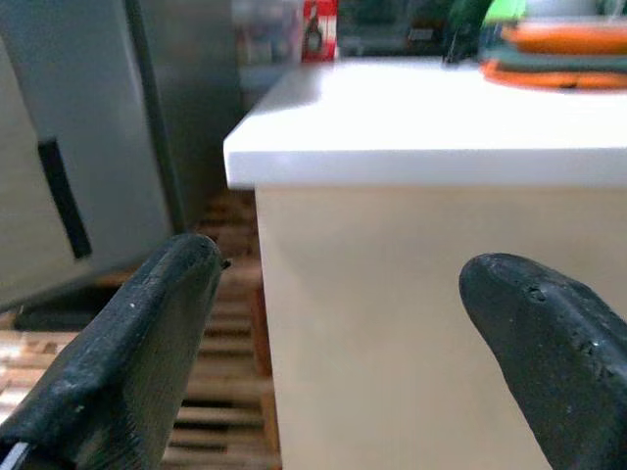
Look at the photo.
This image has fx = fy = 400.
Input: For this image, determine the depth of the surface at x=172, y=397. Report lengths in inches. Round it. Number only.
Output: 3
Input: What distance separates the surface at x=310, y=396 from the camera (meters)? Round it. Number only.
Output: 0.49
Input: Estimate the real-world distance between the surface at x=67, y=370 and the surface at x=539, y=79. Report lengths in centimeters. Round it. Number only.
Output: 61
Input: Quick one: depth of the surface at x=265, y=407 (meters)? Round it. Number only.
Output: 0.55
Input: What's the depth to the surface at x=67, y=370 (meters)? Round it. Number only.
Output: 0.06
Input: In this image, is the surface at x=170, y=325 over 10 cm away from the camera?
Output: No.
